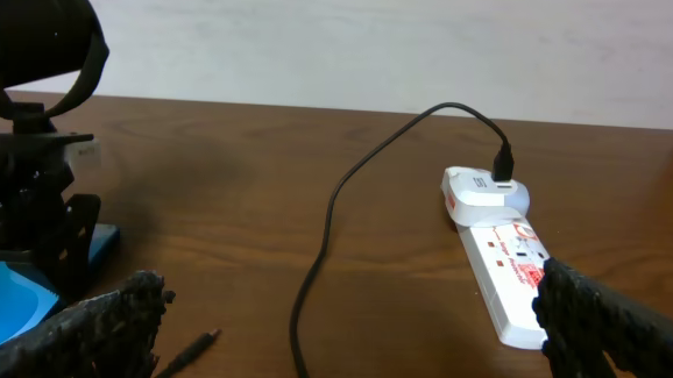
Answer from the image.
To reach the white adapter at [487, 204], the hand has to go right.
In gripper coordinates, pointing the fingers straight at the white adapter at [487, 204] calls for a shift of 0.131 m right and 0.100 m down.
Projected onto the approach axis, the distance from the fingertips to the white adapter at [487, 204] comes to 0.225 m.
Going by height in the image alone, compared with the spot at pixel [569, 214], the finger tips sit lower.
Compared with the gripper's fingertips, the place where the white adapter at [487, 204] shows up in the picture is higher.
